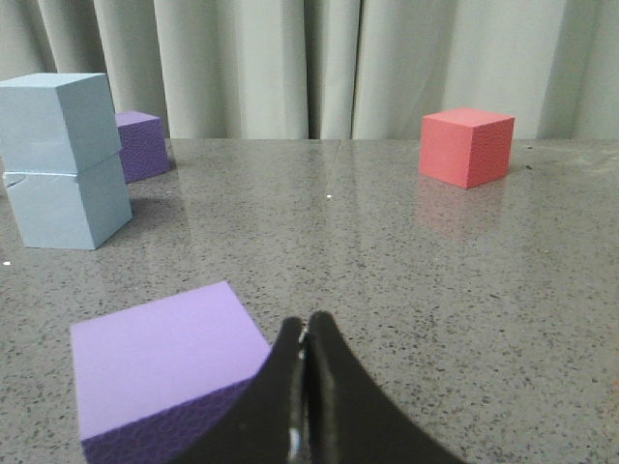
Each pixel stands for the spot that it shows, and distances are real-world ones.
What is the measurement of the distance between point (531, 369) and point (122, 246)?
0.29 metres

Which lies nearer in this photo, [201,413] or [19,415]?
[201,413]

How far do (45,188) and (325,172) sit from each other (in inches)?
10.43

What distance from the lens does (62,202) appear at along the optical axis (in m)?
0.35

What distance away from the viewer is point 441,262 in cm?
32.8

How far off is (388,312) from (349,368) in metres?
0.20

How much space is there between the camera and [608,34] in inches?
21.77

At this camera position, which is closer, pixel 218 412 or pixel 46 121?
pixel 218 412

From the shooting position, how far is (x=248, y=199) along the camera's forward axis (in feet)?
1.47

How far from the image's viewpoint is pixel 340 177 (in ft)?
1.62

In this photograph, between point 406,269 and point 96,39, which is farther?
point 96,39

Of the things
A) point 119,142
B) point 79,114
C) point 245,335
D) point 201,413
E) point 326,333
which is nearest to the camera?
point 326,333

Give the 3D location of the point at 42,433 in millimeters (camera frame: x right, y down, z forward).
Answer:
(-115, 93, 209)

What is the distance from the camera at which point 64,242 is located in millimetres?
368

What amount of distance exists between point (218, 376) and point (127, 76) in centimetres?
60.2

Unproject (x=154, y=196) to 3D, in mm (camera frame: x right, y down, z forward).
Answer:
(-148, -23, 463)

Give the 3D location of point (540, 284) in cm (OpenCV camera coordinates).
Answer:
(14.5, 4.0, 29.9)

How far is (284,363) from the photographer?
0.293 ft

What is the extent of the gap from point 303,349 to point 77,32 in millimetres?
688

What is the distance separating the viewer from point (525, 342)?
0.25 metres

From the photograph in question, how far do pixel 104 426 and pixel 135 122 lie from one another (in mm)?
407

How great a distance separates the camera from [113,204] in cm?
38.9

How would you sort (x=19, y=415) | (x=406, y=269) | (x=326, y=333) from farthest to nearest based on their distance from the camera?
1. (x=406, y=269)
2. (x=19, y=415)
3. (x=326, y=333)
